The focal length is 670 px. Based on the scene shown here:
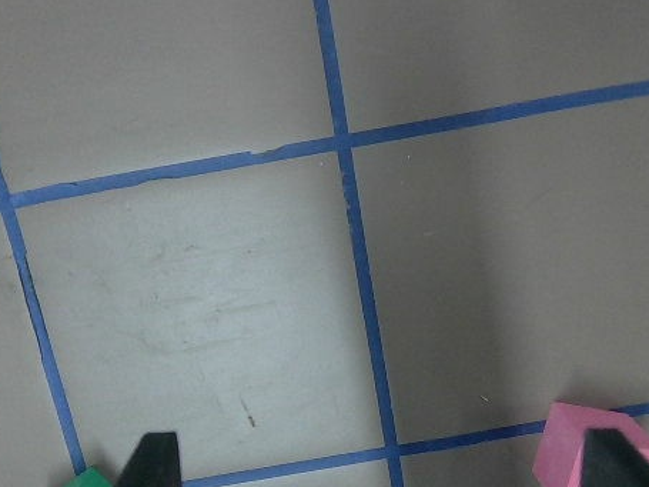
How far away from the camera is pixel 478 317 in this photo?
1.594 ft

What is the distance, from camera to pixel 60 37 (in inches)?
17.73

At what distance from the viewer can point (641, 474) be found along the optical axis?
4.63 inches

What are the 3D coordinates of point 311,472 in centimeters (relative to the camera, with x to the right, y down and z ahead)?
(-1.0, 17.7, 50.9)

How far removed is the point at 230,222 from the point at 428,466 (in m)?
0.241

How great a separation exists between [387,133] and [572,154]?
130mm

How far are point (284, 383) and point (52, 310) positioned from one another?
6.98 inches

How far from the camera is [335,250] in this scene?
47.7 centimetres

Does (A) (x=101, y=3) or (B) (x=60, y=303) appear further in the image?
(B) (x=60, y=303)

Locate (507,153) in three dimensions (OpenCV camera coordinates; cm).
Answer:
(12.6, -6.2, 46.4)

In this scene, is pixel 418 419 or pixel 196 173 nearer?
pixel 196 173

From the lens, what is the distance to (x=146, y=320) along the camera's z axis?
486 mm

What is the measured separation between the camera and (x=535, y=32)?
449 millimetres

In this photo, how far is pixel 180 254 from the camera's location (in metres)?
0.477

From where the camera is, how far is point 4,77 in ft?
1.493

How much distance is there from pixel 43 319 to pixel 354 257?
0.231m

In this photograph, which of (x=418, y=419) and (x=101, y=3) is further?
(x=418, y=419)

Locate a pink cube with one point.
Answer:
(578, 459)
